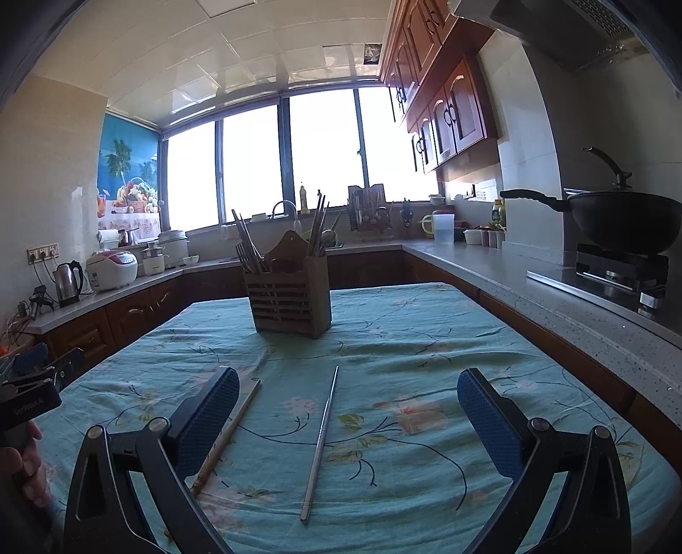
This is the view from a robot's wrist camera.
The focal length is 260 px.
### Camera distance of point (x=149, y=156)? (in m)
Around 1.74 metres.

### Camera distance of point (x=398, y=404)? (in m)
Around 0.25 metres.

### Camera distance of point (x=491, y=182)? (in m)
Around 1.25 metres.

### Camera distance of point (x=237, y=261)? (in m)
Around 1.49 metres.

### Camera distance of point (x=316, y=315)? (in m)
Around 0.44 metres.

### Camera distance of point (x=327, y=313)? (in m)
Around 0.47 metres.

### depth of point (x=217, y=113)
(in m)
It's roughly 1.86 metres from the lens.

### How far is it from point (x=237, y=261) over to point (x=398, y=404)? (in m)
They're about 1.46 metres apart.

